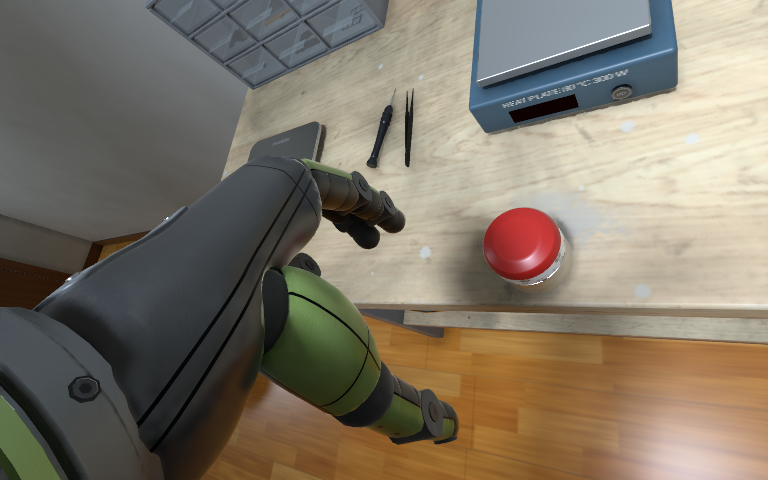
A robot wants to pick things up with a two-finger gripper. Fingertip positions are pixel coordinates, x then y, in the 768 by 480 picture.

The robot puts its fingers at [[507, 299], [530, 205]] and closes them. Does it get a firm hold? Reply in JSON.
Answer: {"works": true}

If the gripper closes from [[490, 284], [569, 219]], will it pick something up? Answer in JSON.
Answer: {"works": true}

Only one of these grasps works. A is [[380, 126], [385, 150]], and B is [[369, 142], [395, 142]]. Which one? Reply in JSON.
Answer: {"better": "B", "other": "slips"}

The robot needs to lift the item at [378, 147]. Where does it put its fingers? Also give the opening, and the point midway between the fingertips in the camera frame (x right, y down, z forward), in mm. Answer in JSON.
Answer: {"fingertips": [[371, 137], [395, 139]], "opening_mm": 43, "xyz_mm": [-1, -136, 530]}

